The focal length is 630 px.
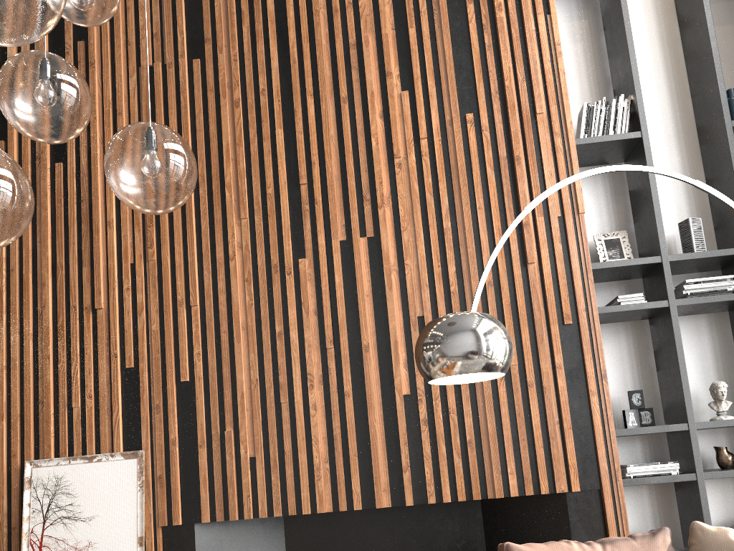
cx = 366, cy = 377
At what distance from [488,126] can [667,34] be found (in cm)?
168

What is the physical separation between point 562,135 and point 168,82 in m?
2.51

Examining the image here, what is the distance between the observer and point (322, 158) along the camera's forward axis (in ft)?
12.8

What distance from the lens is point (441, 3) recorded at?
3961 mm

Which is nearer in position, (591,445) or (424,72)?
(591,445)

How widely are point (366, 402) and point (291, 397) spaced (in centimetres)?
45

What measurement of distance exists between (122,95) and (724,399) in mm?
4214

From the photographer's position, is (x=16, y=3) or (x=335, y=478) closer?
(x=16, y=3)

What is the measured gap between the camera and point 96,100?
13.2ft

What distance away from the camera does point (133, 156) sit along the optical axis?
1577 mm

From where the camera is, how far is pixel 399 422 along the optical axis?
11.8ft

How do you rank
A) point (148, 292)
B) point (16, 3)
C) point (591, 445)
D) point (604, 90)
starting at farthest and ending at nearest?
point (604, 90) → point (148, 292) → point (591, 445) → point (16, 3)

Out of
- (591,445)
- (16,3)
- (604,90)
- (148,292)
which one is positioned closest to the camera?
(16,3)

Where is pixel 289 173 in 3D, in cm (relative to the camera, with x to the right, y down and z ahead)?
(-48, -127, 391)

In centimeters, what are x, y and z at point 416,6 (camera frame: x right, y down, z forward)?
(32, -236, 400)

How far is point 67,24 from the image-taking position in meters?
4.14

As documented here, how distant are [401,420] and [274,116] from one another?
208 cm

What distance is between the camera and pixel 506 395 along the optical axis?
361 cm

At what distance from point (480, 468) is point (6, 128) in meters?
3.72

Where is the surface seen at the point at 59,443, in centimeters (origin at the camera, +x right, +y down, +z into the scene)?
(-184, 40, 376)

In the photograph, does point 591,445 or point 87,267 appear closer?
point 591,445

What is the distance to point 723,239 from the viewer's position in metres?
4.05

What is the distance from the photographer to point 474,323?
1936 millimetres
